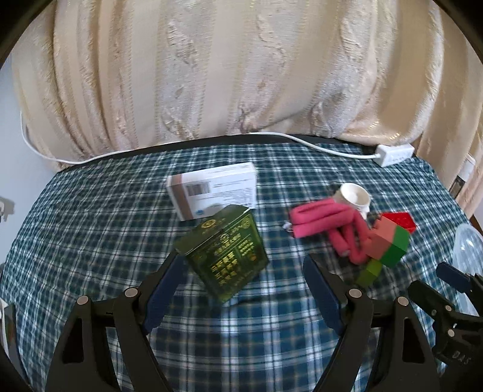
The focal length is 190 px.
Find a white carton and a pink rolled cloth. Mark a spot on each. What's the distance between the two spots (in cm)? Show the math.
White carton: at (213, 189), depth: about 20.7 cm
Pink rolled cloth: at (320, 221), depth: about 19.8 cm
Offset in the image plane: about 12.6 cm
Depth offset = 20.7 - 19.8 = 0.9 cm
Distance = sqrt(offset in the image plane^2 + depth offset^2) = sqrt(12.6^2 + 0.9^2) = 12.6 cm
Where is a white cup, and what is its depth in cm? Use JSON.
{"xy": [353, 196], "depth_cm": 23.5}
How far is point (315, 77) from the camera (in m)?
0.252
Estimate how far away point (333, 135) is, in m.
0.365
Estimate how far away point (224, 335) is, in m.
0.136
